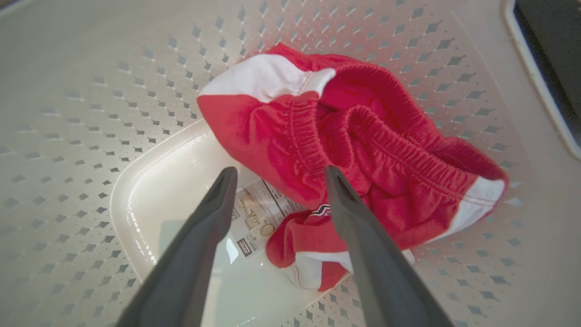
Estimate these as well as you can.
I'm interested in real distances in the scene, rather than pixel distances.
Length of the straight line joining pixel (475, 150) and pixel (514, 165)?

about 2.2 cm

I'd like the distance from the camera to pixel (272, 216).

about 19.9 cm

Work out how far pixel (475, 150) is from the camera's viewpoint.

about 14.0 cm

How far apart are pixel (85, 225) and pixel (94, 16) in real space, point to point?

about 13.9 cm

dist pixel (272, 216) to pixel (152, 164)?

about 11.5 cm

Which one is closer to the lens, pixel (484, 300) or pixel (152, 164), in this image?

pixel (484, 300)

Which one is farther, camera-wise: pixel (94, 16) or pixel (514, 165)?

pixel (514, 165)

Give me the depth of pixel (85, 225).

about 14.7 cm

